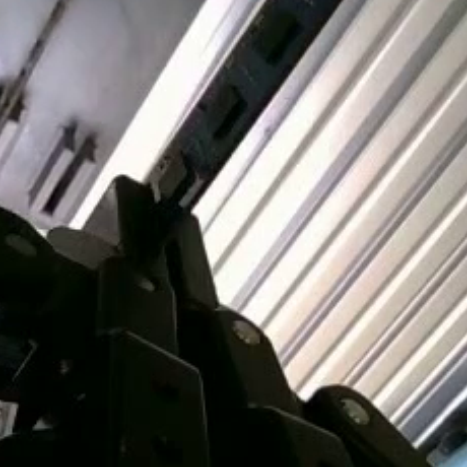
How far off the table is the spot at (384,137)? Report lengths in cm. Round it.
~0 centimetres

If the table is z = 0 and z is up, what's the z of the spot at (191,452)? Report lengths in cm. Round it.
~27 centimetres

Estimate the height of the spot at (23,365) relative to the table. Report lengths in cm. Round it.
~25 centimetres

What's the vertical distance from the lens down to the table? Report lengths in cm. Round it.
~34 centimetres

